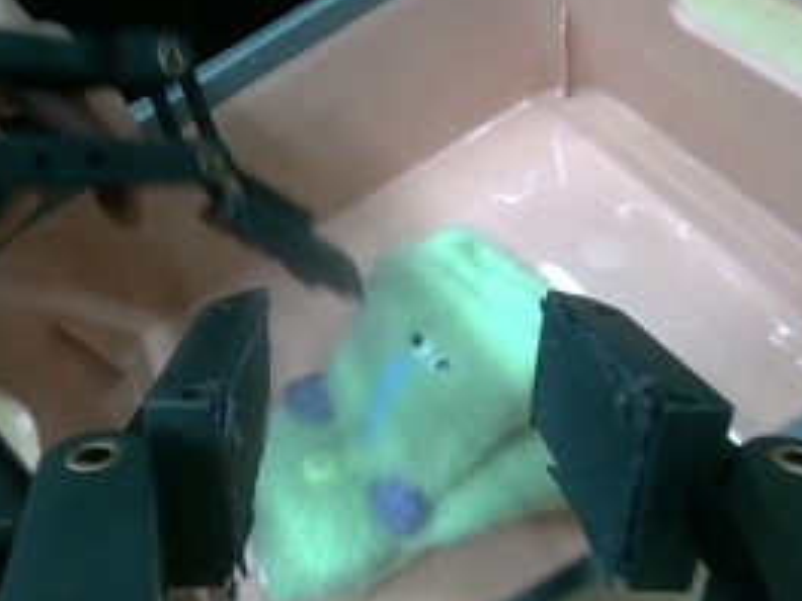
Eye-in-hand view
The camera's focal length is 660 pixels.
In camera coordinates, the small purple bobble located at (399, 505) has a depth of 7 inches.
